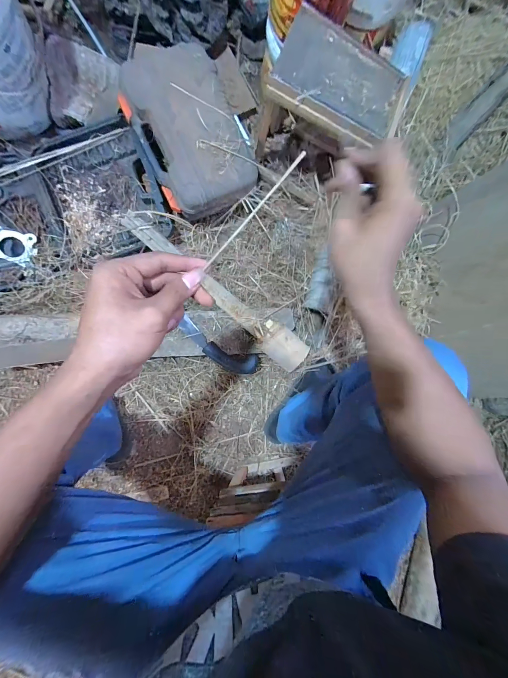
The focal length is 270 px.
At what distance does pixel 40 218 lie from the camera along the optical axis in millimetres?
712

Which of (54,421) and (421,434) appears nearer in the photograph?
(54,421)

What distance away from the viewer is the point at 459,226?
0.64 m

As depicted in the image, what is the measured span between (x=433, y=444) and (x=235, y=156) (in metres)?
0.70

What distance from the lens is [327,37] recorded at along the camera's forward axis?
54.9 cm

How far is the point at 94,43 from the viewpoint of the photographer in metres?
0.79

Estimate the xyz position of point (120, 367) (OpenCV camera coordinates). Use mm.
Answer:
(-105, 23, 214)

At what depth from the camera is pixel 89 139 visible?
2.298 feet

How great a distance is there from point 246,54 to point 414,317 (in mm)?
914

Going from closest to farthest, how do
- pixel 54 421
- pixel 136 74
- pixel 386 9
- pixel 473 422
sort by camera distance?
pixel 54 421 → pixel 473 422 → pixel 136 74 → pixel 386 9

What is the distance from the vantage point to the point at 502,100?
2.443 feet

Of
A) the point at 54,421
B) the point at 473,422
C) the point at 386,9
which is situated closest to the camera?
the point at 54,421

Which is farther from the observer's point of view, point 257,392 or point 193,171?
point 257,392

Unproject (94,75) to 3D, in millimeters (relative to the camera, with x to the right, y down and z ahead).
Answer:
(-413, -682, 704)

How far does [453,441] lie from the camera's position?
0.909 feet

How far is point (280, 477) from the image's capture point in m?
0.79

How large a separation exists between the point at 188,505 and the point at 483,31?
146.0 cm

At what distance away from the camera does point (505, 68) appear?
698 millimetres

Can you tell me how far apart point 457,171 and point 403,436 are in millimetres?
790

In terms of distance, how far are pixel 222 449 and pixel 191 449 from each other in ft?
0.30

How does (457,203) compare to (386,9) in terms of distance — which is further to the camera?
(386,9)

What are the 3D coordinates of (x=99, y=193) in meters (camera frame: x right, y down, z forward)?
(-0.410, -0.385, 0.724)

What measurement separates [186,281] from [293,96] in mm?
521
